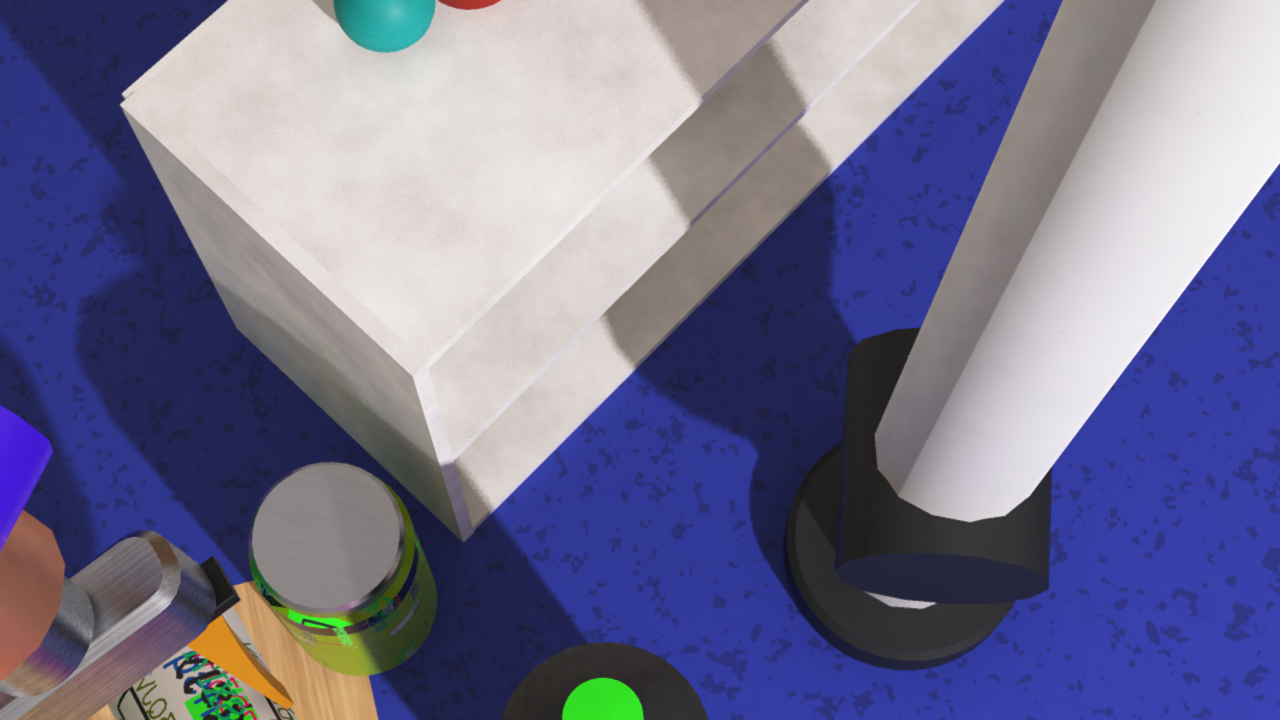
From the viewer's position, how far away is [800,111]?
1.028 m

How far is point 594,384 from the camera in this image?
3.686 ft

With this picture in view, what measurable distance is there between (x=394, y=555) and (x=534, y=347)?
0.121m

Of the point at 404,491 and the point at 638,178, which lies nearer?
the point at 638,178

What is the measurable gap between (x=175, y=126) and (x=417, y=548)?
0.777 feet

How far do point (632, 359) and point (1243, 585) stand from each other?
0.348 meters

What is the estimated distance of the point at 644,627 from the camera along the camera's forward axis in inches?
42.86

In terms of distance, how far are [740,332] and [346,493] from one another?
27.8cm

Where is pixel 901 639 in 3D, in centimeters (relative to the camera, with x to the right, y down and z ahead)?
(13.3, 14.2, 105.2)

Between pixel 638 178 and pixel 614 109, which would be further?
pixel 638 178

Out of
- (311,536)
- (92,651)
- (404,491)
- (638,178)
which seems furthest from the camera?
(404,491)

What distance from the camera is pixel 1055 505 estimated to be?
1112 mm

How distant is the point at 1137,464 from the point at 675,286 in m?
0.269

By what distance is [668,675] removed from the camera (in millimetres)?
836

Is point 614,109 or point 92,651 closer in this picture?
point 92,651

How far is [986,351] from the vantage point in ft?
2.327

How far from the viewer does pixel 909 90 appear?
1183mm

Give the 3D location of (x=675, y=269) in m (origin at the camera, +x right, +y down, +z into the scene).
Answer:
(0.020, -0.050, 1.146)

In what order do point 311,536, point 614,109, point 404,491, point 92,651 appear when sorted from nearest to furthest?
point 92,651 → point 614,109 → point 311,536 → point 404,491

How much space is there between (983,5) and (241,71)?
0.495 m

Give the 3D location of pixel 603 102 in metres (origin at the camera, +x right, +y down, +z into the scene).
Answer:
(-0.016, -0.110, 0.879)

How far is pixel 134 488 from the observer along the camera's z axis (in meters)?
1.111

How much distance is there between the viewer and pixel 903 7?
1.047 meters
